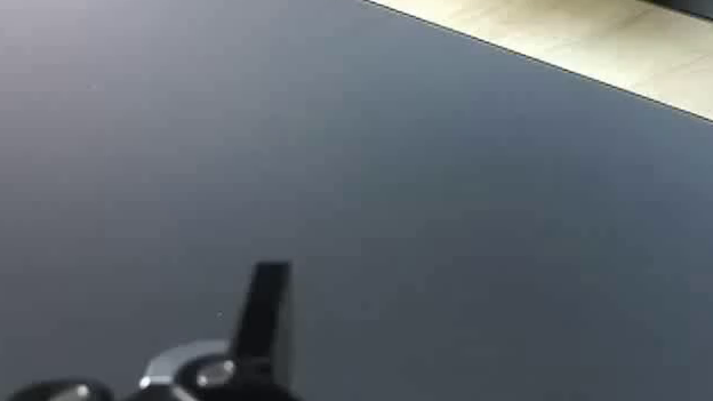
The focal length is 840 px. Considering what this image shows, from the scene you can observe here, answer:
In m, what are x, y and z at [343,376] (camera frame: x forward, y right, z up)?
(0.573, -0.009, -0.120)

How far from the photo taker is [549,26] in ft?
4.790

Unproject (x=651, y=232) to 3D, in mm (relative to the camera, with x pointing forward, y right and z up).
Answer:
(517, 183, -20)

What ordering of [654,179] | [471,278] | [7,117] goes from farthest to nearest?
[7,117] → [471,278] → [654,179]

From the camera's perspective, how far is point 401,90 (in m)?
0.530

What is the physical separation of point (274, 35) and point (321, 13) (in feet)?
0.112

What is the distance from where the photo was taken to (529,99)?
51.6 cm

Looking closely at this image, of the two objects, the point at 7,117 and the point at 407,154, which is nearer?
the point at 407,154

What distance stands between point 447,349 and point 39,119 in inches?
12.59

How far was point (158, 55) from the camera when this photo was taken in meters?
0.556

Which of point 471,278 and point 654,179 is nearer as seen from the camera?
point 654,179

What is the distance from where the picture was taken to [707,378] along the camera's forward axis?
1.729 feet

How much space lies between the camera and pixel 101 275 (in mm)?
593

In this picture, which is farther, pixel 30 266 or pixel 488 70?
pixel 30 266

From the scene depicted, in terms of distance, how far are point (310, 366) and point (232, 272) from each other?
0.084 meters

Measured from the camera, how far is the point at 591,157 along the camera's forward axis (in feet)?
1.691

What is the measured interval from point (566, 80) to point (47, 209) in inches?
14.32

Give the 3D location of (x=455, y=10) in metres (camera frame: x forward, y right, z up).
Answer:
(1.489, 0.176, 0.338)

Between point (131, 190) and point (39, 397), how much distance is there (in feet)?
1.589

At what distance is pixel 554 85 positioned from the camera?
51.2 cm

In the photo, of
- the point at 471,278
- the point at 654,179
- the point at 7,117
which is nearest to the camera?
the point at 654,179

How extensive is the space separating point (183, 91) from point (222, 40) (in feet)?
0.144

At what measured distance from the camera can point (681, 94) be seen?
56.57 inches
